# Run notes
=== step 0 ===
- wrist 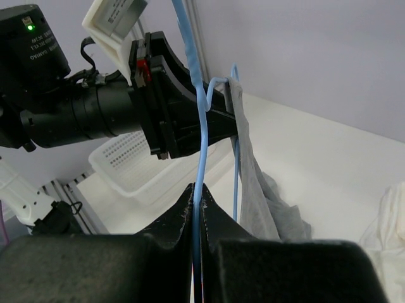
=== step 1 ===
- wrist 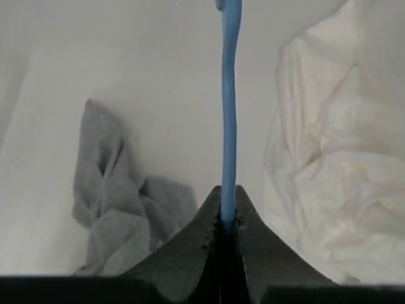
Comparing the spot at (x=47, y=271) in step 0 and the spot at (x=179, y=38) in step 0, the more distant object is the spot at (x=179, y=38) in step 0.
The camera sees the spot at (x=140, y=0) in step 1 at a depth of 64.3cm.
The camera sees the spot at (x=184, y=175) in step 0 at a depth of 71.9cm.
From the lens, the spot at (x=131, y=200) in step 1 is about 53.2cm away.
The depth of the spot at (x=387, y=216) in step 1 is 46.1cm.
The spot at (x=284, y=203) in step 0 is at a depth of 57.4cm.
